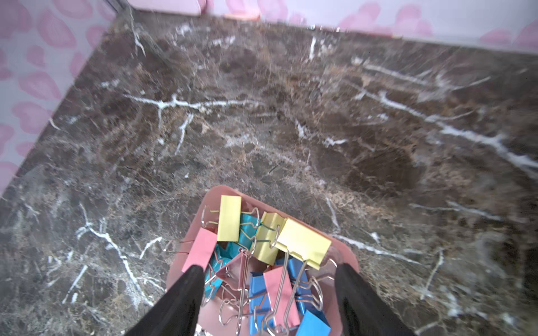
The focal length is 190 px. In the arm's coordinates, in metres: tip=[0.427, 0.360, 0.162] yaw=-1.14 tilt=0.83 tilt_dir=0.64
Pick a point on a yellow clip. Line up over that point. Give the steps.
Yellow clip: at (307, 245)
Spot straight below the gripper: (290, 258)
Gap right in the picture: about 0.018 m
Gap up in the picture: about 0.012 m
Picture right, in the arm's axes = (cos(yaw), sin(yaw)) = (cos(-1.14), sin(-1.14)) = (0.418, -0.909)
Picture up, in the arm's axes = (-sin(yaw), cos(yaw)) = (0.909, 0.418)
Move = gap right * picture right + gap up * picture up = 0.018 * (0.418, -0.909) + 0.012 * (0.909, 0.418) = (0.018, -0.011) m
Target = tip + move = (0.427, 0.360) + (0.018, -0.011) = (0.445, 0.349) m
Length of the move = sqrt(0.018^2 + (-0.011)^2) = 0.021 m
Lined up already (within 0.02 m)? 0.021 >= 0.02, so no
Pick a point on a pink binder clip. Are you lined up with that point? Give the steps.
Pink binder clip: at (204, 244)
Spot straight below the gripper: (290, 258)
Gap right in the picture: about -0.102 m
Gap up in the picture: about 0.011 m
Picture right, in the arm's axes = (cos(yaw), sin(yaw)) = (cos(-1.14), sin(-1.14)) = (0.418, -0.909)
Picture up, in the arm's axes = (-sin(yaw), cos(yaw)) = (0.909, 0.418)
Move = gap right * picture right + gap up * picture up = -0.102 * (0.418, -0.909) + 0.011 * (0.909, 0.418) = (-0.033, 0.097) m
Target = tip + move = (0.427, 0.360) + (-0.033, 0.097) = (0.394, 0.457) m
Length of the move = sqrt((-0.033)^2 + 0.097^2) = 0.102 m
Lined up (within 0.02 m)? 0.102 >= 0.02, so no
